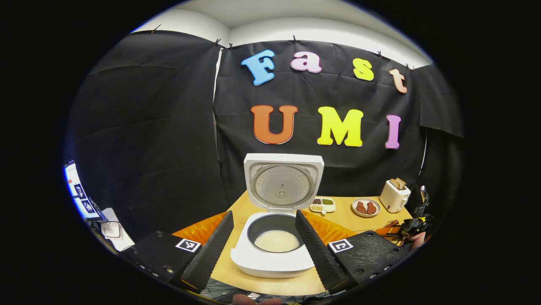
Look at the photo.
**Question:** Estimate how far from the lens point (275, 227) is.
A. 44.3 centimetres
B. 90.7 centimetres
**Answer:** A

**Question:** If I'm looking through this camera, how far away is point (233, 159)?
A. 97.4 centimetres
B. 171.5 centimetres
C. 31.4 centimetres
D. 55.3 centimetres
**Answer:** A

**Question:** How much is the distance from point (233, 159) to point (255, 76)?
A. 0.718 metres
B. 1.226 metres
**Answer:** A

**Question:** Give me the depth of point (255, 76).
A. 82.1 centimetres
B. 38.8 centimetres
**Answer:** A

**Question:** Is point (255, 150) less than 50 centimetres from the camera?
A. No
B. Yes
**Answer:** A

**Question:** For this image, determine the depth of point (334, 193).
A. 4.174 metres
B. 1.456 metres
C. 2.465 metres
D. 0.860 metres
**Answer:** D

